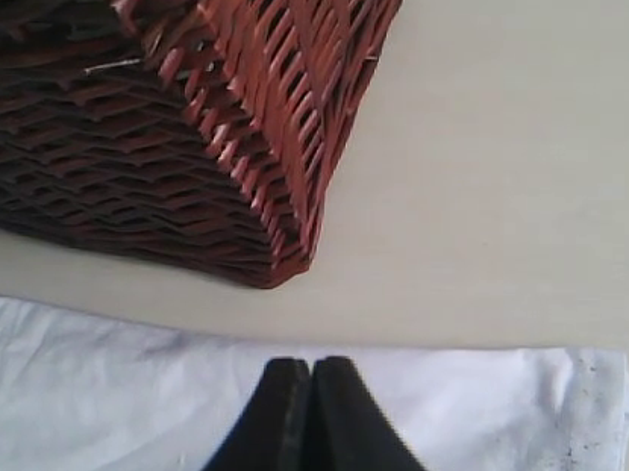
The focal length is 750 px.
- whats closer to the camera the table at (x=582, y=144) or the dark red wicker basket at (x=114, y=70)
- Pretty sure it's the dark red wicker basket.
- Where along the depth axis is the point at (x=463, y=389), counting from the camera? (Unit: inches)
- That's 14 in.
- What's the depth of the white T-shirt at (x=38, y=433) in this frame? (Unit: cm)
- The white T-shirt at (x=38, y=433) sits about 39 cm away.
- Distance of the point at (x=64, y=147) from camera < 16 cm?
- No
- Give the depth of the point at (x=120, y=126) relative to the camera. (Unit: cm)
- Depth: 27 cm.
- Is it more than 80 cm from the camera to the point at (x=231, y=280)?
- No
